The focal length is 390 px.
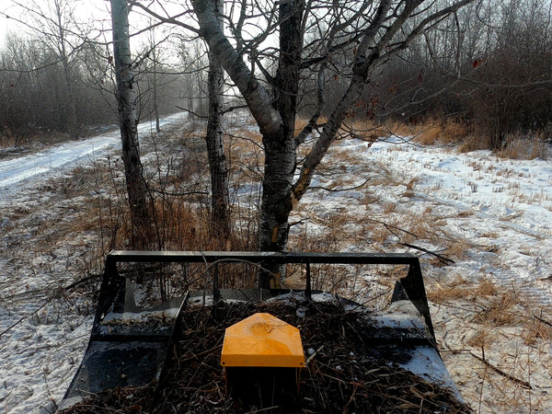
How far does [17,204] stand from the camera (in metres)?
8.16

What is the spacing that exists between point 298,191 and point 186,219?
2795 mm

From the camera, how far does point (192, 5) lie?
2.56 metres

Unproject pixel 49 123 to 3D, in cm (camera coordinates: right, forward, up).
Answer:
(-1440, 2373, 529)

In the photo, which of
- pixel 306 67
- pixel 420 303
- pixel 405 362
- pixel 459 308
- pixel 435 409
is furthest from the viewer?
pixel 459 308

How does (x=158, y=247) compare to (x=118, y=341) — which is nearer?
(x=118, y=341)

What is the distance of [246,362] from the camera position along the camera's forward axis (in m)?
1.57

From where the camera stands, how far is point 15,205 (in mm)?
8060

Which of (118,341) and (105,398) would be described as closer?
(105,398)

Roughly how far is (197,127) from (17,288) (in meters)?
21.8

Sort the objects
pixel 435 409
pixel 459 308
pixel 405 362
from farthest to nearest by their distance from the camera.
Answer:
pixel 459 308 > pixel 405 362 > pixel 435 409

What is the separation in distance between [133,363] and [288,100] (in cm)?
220

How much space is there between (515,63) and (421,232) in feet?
32.6

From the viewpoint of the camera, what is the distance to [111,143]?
19508 mm

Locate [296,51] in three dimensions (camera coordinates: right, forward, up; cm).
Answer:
(15, 297, 119)

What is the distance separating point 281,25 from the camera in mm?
3073

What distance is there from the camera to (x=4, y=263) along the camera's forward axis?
5153mm

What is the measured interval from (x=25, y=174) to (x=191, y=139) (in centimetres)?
967

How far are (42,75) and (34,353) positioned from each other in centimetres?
3150

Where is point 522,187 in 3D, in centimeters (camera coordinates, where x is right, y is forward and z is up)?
(544, 885, 44)

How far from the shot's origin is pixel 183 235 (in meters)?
4.83

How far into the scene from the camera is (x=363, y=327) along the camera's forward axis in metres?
2.26

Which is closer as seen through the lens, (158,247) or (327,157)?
(158,247)
